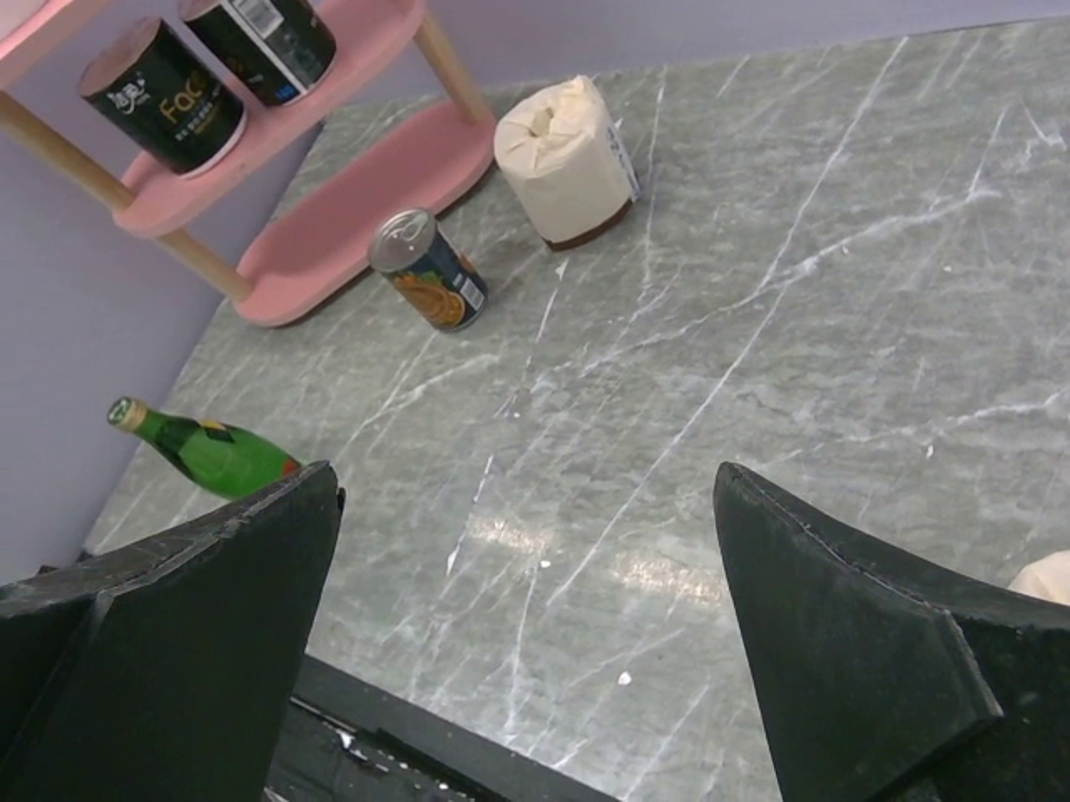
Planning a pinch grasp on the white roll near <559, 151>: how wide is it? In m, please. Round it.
Somewhere near 0.11 m.

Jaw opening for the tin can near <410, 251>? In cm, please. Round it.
Around 6 cm, I'd say.

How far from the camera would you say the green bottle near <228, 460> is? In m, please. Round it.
Looks like 0.59 m.

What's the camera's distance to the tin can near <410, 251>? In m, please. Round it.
Looks like 0.60 m.

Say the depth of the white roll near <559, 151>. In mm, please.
571 mm, roughly.

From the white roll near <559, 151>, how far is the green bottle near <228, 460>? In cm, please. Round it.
roughly 41 cm

